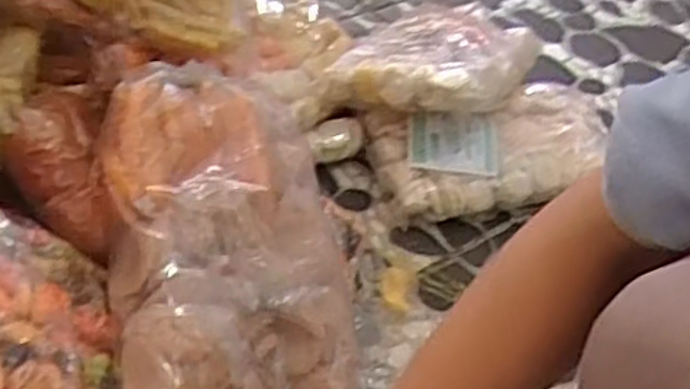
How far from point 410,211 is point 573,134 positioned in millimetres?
193

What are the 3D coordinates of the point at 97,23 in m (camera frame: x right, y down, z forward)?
(-0.220, -0.152, 0.715)

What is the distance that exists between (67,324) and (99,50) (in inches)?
11.84

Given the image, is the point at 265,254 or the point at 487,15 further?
the point at 487,15

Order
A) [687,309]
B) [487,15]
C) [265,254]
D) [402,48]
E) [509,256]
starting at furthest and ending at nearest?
[487,15]
[402,48]
[265,254]
[509,256]
[687,309]

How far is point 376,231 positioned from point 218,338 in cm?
30.5

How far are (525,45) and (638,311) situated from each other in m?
0.67

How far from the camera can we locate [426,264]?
78.3 cm

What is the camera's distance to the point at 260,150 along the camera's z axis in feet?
2.14

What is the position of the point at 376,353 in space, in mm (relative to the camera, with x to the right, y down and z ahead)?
(27, 137, 704)

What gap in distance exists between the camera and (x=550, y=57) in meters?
1.02

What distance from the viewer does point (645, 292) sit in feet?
1.03

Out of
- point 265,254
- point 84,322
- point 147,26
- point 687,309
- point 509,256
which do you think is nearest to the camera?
point 687,309

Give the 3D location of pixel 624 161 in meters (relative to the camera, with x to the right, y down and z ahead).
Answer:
(0.108, -0.012, 0.327)

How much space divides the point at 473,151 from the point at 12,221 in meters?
0.45

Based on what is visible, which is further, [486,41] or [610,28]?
[610,28]

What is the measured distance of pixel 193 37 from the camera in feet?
2.42

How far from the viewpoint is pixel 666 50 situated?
41.50 inches

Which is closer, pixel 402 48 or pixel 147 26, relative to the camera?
pixel 147 26

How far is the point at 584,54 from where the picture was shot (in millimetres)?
1038

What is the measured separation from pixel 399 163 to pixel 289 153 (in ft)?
0.55

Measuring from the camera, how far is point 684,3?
112.3 centimetres

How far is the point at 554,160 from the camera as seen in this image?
2.751ft
